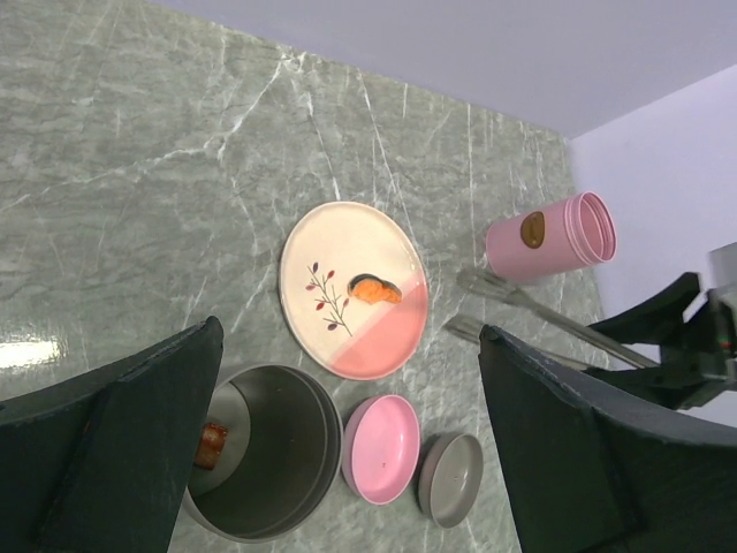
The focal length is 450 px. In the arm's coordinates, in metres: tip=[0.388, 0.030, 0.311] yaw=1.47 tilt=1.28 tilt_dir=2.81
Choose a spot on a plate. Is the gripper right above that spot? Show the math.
Plate: at (343, 241)
Going straight down, the gripper lands at: (145, 386)
Error right in the image ≈ 0.187 m
Error up in the image ≈ 0.177 m
Image right, in the arm's axes = (cos(yaw), sin(yaw)) = (cos(1.47), sin(1.47)) = (0.101, 0.995)
Image up, in the arm's axes = (-sin(yaw), cos(yaw)) = (-0.995, 0.101)
Move = error right * image right + error up * image up = 0.187 * (0.101, 0.995) + 0.177 * (-0.995, 0.101) = (-0.157, 0.204) m
Goal = tip + move = (0.388, 0.030) + (-0.157, 0.204) = (0.231, 0.234) m
Distance to move = sqrt((-0.157)^2 + 0.204^2) = 0.257 m
Lined up (within 0.02 m)? 0.257 >= 0.02, so no
